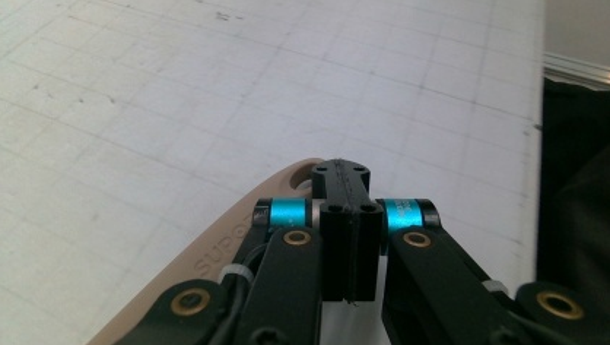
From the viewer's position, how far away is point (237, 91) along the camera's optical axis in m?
0.144

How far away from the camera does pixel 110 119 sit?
13.7cm

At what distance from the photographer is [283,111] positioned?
0.138 m

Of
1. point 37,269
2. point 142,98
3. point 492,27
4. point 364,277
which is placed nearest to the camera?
point 364,277

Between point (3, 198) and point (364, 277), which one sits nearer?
point (364, 277)

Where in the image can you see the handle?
[238,239]

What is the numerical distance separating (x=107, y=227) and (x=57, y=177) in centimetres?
3.3

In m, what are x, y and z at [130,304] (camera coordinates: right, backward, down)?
(-0.048, -0.087, 0.036)

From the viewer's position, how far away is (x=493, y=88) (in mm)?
144

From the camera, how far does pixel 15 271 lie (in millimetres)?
104

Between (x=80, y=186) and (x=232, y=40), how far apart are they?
0.097m

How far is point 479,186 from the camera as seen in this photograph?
11.9 centimetres

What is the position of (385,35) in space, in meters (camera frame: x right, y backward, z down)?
(0.042, -0.163, -0.071)

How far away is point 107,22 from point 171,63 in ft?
0.178

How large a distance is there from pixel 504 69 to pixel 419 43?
0.138 ft

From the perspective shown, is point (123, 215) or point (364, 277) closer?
point (364, 277)

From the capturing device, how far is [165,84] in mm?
147

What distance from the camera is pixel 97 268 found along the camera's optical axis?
0.342 feet
